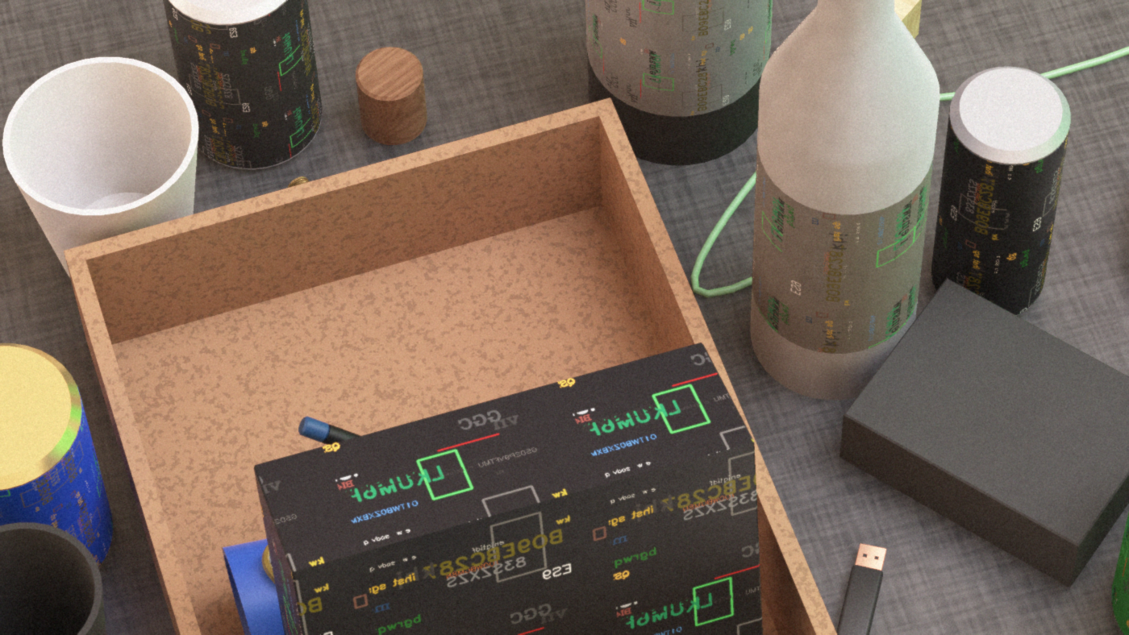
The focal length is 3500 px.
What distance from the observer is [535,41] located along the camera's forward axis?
172.7 centimetres

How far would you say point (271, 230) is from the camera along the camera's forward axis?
1.60 m

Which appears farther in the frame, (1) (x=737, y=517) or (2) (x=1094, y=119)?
(2) (x=1094, y=119)

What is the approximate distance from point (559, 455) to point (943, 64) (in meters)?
0.42

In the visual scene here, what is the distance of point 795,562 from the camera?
1478 millimetres

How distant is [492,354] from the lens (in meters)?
1.62

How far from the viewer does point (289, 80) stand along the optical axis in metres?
1.64

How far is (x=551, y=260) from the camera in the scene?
5.420 feet

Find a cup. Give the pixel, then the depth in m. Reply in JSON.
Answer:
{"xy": [102, 150], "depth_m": 1.655}

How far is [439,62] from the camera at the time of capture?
1.72 m

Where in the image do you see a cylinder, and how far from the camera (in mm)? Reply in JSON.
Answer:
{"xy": [391, 96], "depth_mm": 1662}

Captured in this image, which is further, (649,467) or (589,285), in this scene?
(589,285)

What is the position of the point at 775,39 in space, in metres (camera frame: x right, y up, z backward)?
(0.104, 0.137, -1.724)

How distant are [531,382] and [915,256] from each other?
194 millimetres

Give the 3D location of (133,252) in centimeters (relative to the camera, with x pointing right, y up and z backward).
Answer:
(-19.5, 2.9, -157.8)

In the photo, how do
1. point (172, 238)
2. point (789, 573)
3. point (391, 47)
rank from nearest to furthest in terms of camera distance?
point (789, 573) < point (172, 238) < point (391, 47)

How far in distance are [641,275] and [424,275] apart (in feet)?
0.35

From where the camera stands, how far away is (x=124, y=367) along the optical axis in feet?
5.33

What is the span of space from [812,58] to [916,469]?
0.720 ft
